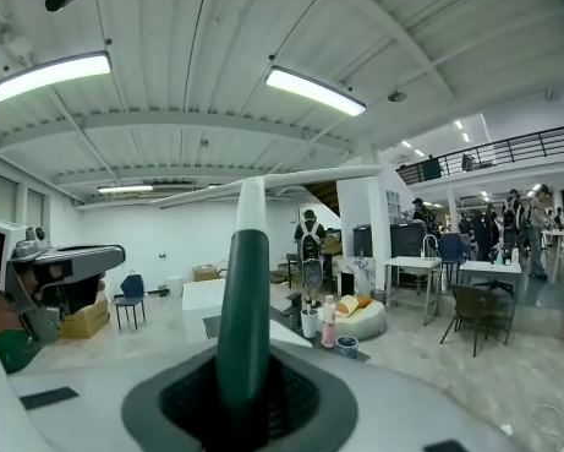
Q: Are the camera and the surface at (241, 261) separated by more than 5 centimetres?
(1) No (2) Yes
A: (2) Yes
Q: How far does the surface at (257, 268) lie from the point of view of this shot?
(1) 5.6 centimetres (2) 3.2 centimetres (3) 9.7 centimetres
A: (3) 9.7 centimetres
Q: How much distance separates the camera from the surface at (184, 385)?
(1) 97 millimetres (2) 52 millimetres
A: (2) 52 millimetres
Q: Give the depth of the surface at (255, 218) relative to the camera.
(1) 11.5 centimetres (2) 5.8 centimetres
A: (1) 11.5 centimetres
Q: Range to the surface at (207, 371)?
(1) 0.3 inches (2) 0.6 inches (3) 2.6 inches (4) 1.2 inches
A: (3) 2.6 inches
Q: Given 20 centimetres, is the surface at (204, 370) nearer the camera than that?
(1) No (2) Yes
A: (2) Yes
